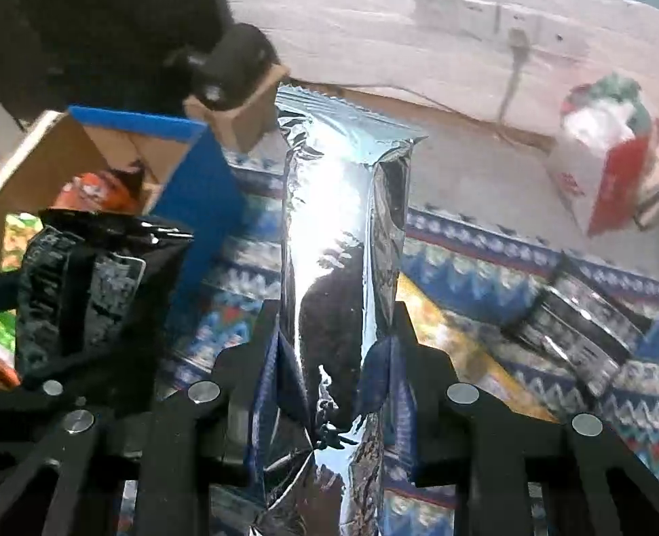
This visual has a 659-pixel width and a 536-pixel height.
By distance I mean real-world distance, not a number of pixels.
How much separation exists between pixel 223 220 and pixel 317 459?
319mm

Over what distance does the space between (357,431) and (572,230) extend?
0.833 meters

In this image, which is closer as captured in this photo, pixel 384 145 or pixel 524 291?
pixel 384 145

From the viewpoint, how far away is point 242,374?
0.092 m

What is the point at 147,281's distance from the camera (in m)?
0.154

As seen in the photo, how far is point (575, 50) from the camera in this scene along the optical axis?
2.068 ft

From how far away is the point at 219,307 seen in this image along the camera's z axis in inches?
14.07

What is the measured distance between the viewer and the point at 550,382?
0.998 ft

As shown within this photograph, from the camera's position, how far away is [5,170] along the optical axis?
1.718 ft

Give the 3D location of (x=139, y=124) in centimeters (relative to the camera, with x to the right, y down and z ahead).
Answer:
(-18.7, -13.5, 36.3)

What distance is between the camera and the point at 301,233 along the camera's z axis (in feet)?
0.359

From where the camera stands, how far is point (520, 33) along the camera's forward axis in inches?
26.02

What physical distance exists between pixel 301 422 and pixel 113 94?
885 mm

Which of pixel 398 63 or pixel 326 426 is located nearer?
pixel 326 426

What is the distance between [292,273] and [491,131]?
93.4cm

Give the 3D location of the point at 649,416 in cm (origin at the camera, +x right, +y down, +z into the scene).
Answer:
(27.2, 14.0, 26.8)

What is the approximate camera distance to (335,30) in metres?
0.855

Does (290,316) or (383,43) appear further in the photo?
(383,43)

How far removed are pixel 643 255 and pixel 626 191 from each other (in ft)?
0.573

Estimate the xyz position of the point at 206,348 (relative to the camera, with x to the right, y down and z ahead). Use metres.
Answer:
(-0.101, 0.069, 0.334)

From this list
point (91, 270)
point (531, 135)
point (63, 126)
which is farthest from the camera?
point (531, 135)

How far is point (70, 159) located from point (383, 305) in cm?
46.6

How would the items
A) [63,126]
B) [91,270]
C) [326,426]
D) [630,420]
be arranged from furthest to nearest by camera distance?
[63,126] → [630,420] → [91,270] → [326,426]
